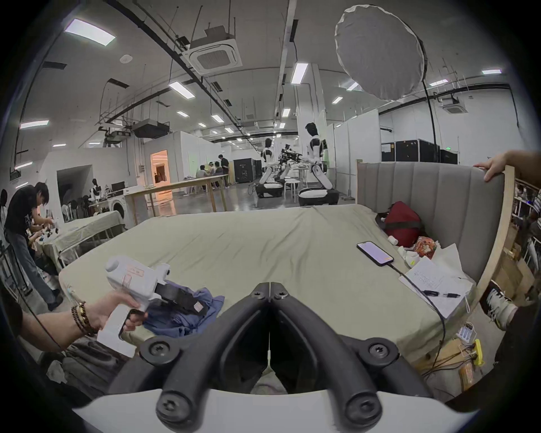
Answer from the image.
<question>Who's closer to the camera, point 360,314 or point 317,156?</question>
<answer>Point 360,314</answer>
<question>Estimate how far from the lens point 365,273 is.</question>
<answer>Around 43cm</answer>
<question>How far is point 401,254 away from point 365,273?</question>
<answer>Around 19cm</answer>
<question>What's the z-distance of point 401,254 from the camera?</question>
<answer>Around 45cm</answer>
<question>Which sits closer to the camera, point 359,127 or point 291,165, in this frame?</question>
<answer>Point 359,127</answer>
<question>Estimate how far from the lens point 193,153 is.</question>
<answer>Around 705cm</answer>
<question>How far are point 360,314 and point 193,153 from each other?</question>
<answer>Around 858cm</answer>
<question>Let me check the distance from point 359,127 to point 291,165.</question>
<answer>Around 269cm</answer>
